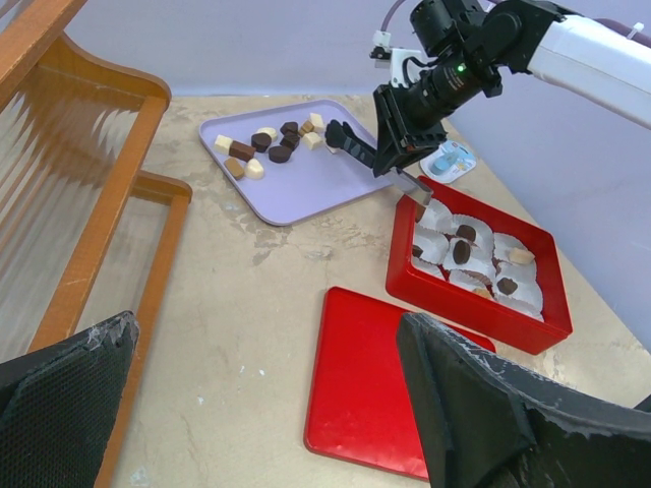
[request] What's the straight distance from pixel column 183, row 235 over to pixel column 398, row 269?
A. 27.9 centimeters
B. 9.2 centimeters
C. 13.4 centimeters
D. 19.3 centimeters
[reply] A
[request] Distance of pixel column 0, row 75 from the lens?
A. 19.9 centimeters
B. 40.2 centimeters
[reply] A
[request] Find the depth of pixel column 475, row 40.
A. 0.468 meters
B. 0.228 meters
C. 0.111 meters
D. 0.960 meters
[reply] A
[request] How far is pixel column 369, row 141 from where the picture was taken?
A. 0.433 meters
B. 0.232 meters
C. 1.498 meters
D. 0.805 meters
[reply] D
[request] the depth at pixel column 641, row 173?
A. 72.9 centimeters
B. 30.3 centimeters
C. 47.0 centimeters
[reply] A
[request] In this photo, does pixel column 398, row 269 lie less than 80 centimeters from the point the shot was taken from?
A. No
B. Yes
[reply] B
